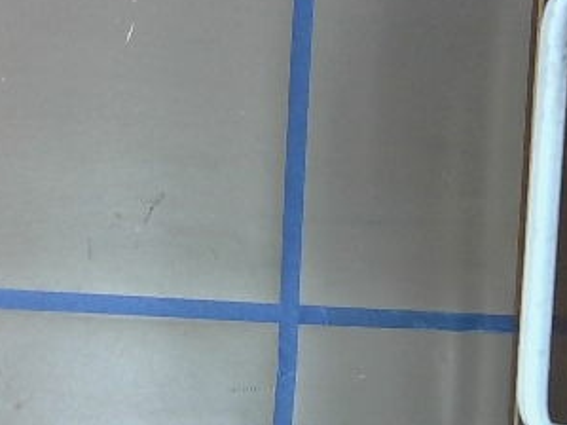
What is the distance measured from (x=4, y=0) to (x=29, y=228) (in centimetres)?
11.0

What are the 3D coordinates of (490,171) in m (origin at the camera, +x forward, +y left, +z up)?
(0.452, -0.107, 0.021)

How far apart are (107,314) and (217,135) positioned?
0.105 metres

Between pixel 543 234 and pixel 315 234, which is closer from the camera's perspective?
pixel 543 234

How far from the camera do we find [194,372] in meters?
0.452

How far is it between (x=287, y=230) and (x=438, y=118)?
0.317ft

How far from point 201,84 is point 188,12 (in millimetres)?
35

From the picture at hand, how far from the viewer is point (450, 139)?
0.451 meters

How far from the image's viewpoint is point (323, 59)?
0.449 m

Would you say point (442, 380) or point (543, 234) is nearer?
point (543, 234)

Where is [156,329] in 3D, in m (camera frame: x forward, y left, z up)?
(0.450, 0.064, -0.059)

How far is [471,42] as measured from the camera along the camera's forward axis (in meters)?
0.450

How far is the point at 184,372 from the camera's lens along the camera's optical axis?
45.1 cm

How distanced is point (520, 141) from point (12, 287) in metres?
0.268

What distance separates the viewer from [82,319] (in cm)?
44.9

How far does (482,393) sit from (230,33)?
0.227 metres

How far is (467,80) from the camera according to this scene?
1.478 ft

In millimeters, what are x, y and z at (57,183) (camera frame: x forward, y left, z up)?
(447, 111, 14)

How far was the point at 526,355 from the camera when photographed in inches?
11.70

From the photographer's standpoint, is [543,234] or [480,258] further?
[480,258]

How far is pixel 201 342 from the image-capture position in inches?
17.77
